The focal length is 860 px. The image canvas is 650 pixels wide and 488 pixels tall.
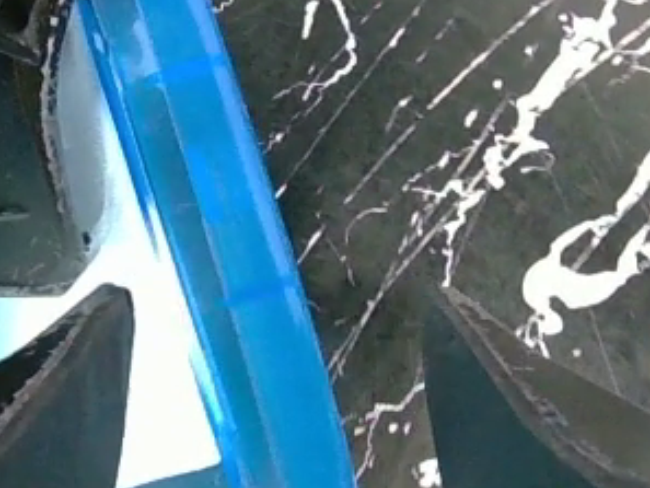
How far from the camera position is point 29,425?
8.8 cm

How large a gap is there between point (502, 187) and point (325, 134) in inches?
1.98

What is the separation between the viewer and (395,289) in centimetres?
23.0

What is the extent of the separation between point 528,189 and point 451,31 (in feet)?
0.158

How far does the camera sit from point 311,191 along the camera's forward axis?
0.230m

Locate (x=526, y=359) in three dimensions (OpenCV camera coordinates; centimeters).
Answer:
(2.5, 1.5, 11.1)

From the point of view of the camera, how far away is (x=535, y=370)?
0.106 meters

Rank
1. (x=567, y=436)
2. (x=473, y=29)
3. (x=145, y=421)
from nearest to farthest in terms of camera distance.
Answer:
(x=567, y=436) → (x=145, y=421) → (x=473, y=29)

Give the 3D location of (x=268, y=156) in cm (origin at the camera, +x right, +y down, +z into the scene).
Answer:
(-1.5, -2.4, 23.0)

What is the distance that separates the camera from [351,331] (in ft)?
0.749

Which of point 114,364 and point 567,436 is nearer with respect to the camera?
point 567,436

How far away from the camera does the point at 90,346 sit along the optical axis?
0.375 ft

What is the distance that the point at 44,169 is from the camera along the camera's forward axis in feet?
0.555

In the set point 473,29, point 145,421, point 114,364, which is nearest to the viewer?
point 114,364

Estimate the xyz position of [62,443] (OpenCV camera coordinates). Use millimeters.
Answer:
(-31, 23, 100)

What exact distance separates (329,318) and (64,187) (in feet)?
0.271

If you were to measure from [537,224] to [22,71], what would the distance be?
14.3cm

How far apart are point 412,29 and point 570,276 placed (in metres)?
0.080

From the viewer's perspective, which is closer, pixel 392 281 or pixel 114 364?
pixel 114 364

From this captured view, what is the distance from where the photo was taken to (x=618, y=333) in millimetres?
235

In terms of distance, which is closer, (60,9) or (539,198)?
(60,9)

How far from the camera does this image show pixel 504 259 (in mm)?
233

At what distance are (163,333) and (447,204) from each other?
83mm
